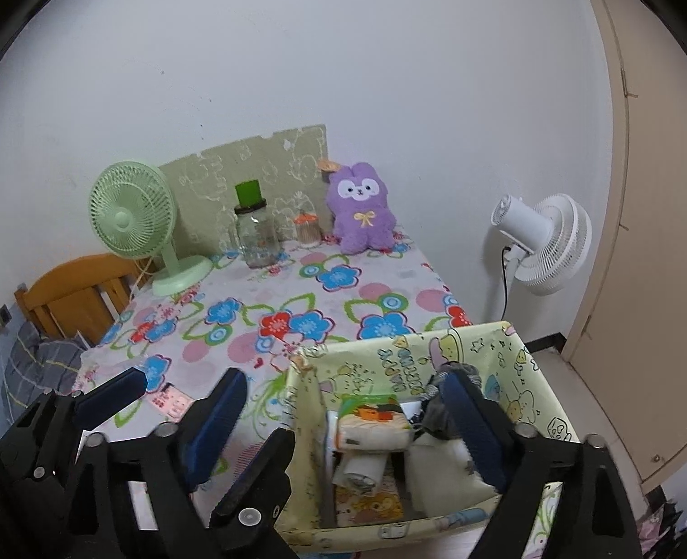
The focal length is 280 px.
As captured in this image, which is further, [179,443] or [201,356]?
[201,356]

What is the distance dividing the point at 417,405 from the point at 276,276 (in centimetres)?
39.5

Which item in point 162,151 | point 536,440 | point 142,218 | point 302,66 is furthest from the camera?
point 162,151

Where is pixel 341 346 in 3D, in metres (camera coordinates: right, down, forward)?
(-0.002, 0.055, 0.225)

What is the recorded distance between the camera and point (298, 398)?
19.2 cm

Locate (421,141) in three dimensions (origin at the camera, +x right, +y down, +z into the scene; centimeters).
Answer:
(19.6, -35.4, 63.1)

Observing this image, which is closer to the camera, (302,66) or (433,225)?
(302,66)

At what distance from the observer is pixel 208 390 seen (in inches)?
12.35

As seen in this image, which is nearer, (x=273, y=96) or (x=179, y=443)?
(x=179, y=443)

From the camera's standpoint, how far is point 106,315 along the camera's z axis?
0.74 metres

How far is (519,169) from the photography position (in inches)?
26.50

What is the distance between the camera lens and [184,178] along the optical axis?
609mm

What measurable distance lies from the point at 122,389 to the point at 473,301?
971 mm

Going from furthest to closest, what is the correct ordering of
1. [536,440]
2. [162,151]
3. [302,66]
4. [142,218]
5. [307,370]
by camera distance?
[162,151] → [302,66] → [142,218] → [307,370] → [536,440]

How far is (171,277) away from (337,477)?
1.986 feet

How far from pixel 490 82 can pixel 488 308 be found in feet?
2.49

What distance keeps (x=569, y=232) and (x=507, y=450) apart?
0.66m

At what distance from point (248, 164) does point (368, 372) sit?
59.1 cm

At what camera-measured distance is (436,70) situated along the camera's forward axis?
533 millimetres

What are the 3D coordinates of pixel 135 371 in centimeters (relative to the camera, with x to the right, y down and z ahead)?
(-12.4, 5.2, 12.6)

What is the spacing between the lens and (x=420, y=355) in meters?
0.23

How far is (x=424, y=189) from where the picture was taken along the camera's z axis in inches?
27.42

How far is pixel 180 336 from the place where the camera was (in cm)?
42.0
